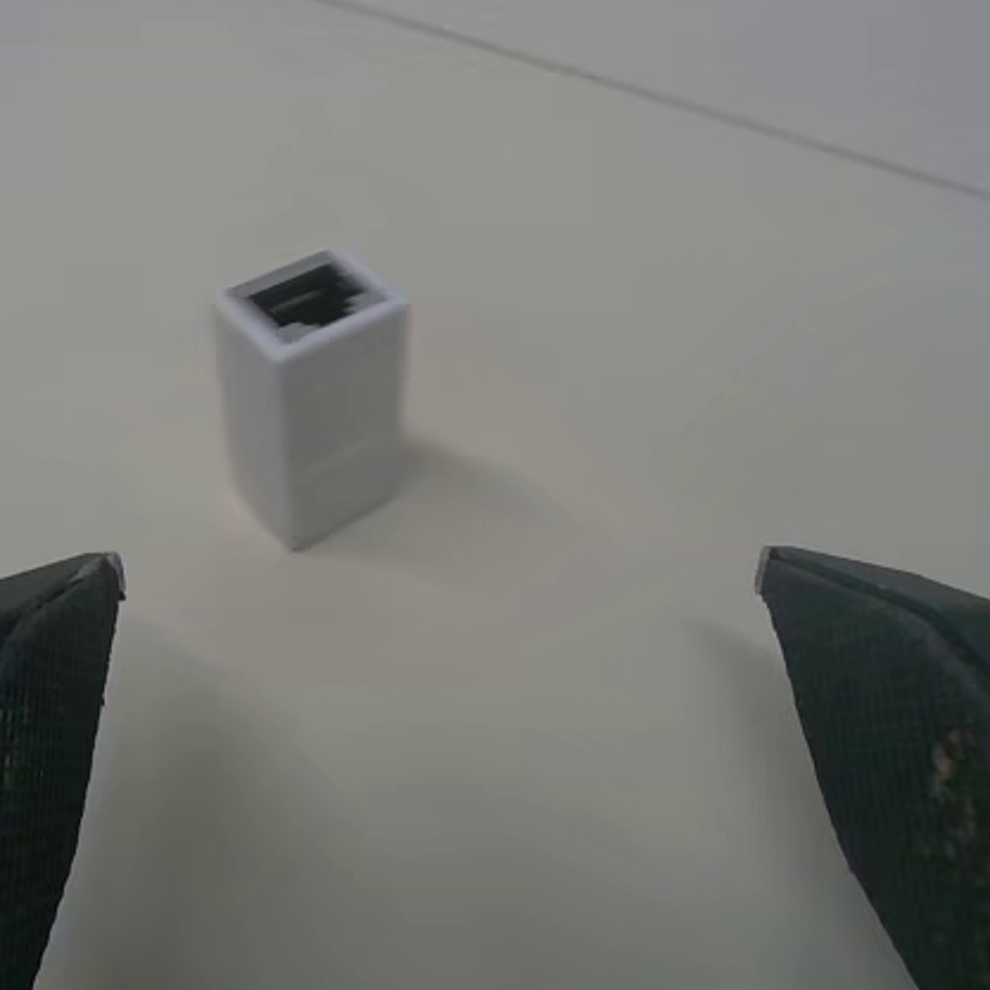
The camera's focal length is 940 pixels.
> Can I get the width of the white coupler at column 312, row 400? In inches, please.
~1 inch
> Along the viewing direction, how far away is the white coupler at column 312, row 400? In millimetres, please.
~113 millimetres
